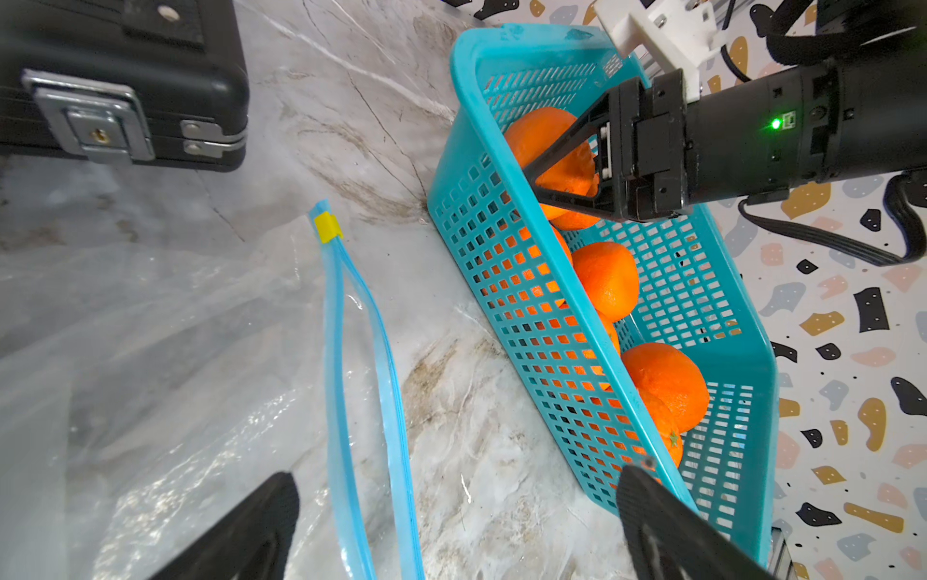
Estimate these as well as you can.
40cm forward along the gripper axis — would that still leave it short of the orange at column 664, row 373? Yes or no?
no
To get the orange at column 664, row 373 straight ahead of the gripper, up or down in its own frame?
down
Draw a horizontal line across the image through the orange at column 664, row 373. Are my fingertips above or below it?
below
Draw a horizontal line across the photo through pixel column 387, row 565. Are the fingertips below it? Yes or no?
no
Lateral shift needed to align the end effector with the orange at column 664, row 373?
right 17.5cm
